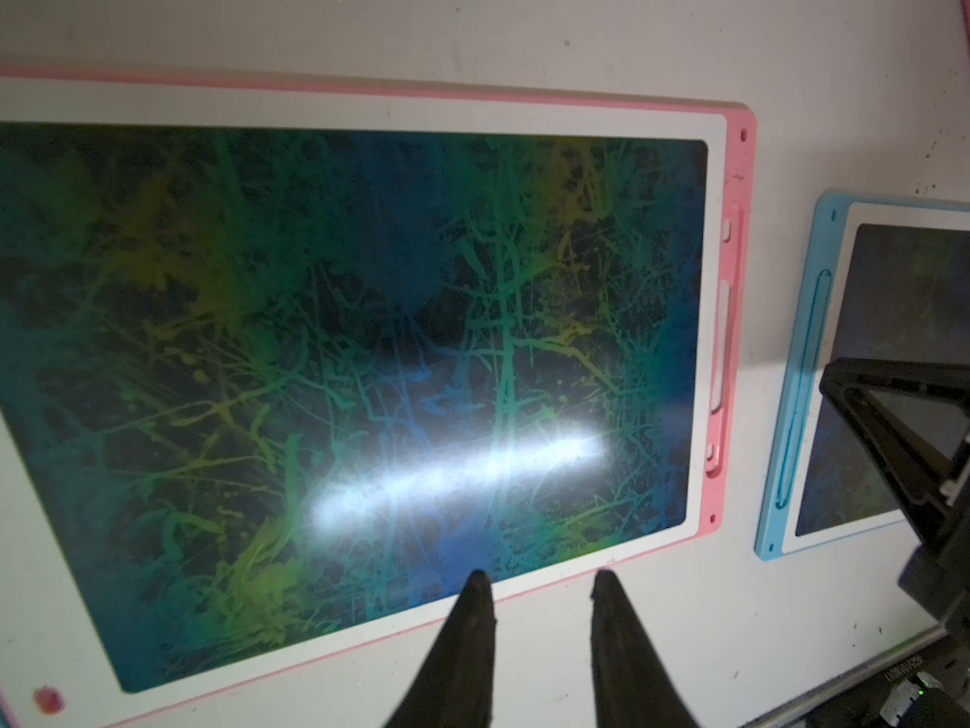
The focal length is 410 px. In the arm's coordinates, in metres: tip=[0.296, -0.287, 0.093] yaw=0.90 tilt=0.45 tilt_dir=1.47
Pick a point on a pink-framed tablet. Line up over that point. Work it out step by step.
Pink-framed tablet: pixel (354, 324)
Where the gripper would land: (473, 453)
Gap right in the image ≈ -0.039 m
Gap up in the image ≈ 0.051 m
Image right, in the arm's axes = (cos(yaw), sin(yaw)) = (cos(0.90), sin(0.90)) = (0.622, 0.783)
Image up, in the arm's axes = (-sin(yaw), cos(yaw)) = (-0.783, 0.622)
Move = gap right · image right + gap up · image up = -0.039 · (0.622, 0.783) + 0.051 · (-0.783, 0.622) = (-0.064, 0.001) m
New position = tip + move = (0.296, -0.287) + (-0.064, 0.001) = (0.232, -0.286) m
Distance to move = √((-0.064)² + 0.001²) = 0.064 m
Lined up before the move (within 0.02 m)? 0.064 ≥ 0.02, so no
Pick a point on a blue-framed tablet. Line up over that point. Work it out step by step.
Blue-framed tablet: pixel (928, 281)
Where the gripper would land: (473, 453)
Gap right in the image ≈ 0.257 m
Gap up in the image ≈ 0.059 m
Image right, in the arm's axes = (cos(yaw), sin(yaw)) = (cos(0.90), sin(0.90)) = (0.622, 0.783)
Image up, in the arm's axes = (-sin(yaw), cos(yaw)) = (-0.783, 0.622)
Move = gap right · image right + gap up · image up = 0.257 · (0.622, 0.783) + 0.059 · (-0.783, 0.622) = (0.114, 0.238) m
New position = tip + move = (0.296, -0.287) + (0.114, 0.238) = (0.410, -0.049) m
Distance to move = √(0.114² + 0.238²) = 0.264 m
Lined up before the move (within 0.02 m)? 0.264 ≥ 0.02, so no
